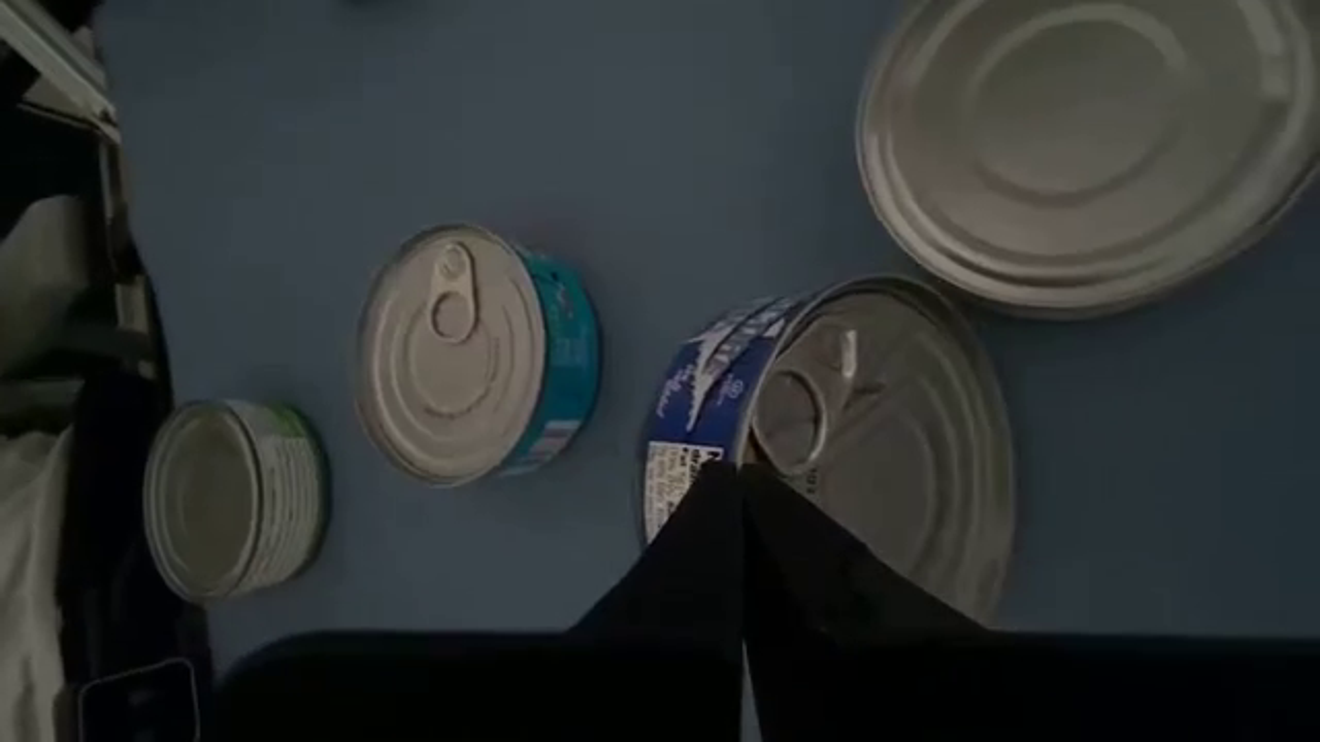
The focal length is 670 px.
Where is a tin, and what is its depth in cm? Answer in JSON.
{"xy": [479, 341], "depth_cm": 21.3}
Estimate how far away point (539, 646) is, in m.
0.035
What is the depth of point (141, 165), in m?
0.376
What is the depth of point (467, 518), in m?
0.250
